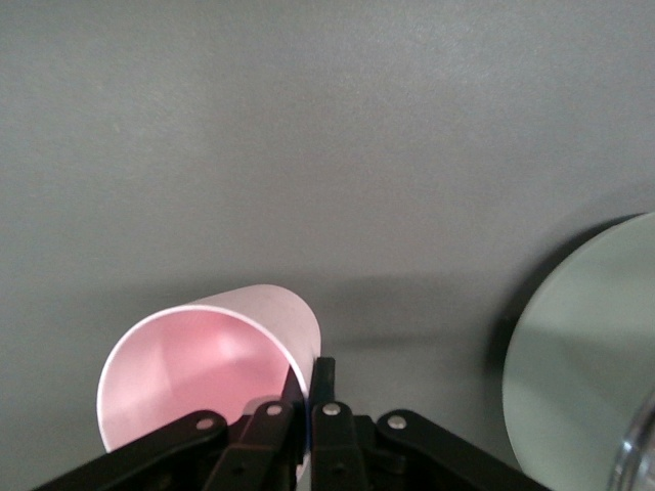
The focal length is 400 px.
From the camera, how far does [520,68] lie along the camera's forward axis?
0.854ft

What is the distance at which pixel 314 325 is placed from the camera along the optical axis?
210 mm

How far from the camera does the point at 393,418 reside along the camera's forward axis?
112mm

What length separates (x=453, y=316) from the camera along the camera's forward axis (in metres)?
0.293

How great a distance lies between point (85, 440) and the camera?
0.317 m

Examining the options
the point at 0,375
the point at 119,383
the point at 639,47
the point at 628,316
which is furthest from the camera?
the point at 0,375

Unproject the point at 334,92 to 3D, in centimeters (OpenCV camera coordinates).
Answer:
(0.3, -10.4, 26.5)

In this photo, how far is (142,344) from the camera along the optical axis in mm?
161

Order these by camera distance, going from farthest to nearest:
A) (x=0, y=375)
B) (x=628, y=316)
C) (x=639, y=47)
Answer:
(x=0, y=375), (x=639, y=47), (x=628, y=316)

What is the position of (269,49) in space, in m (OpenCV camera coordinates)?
(-0.040, -0.131, 0.261)

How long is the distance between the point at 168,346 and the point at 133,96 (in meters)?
0.183

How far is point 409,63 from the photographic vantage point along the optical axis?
261 millimetres

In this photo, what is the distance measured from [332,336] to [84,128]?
22.9 cm

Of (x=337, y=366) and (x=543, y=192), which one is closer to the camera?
(x=543, y=192)

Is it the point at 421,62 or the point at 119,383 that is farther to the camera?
the point at 421,62

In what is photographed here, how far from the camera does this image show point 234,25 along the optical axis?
258 millimetres

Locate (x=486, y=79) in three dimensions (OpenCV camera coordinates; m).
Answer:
(0.104, -0.112, 0.262)

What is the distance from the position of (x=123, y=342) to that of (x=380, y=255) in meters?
0.181

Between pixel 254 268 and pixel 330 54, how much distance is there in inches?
6.13

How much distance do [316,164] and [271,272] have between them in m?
0.084

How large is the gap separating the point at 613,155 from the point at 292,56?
0.752 feet

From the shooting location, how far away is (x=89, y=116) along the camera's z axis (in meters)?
0.270

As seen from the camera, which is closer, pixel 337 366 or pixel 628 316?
pixel 628 316
